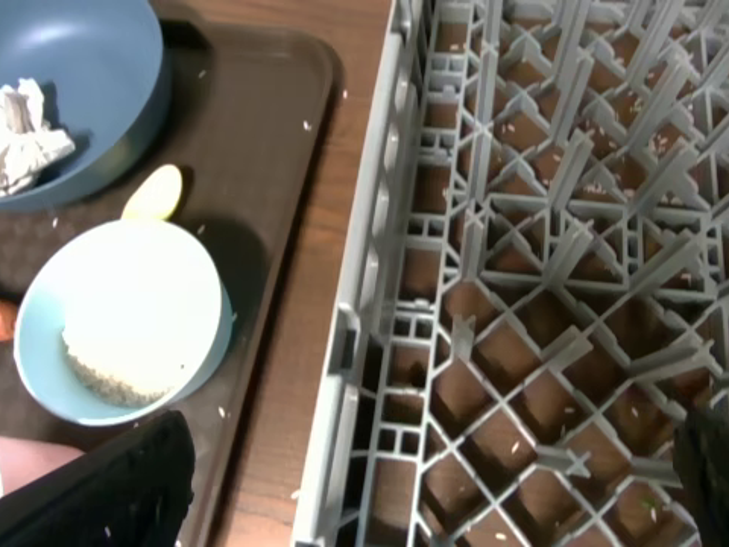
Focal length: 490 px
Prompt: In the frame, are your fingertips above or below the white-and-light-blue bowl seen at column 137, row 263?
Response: below

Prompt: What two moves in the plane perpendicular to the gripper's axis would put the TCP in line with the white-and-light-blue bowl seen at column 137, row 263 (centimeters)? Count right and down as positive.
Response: (-18.4, 5.4)

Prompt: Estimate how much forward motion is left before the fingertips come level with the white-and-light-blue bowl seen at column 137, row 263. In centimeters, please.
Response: 21.2

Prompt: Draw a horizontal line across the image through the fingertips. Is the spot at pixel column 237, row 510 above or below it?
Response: below

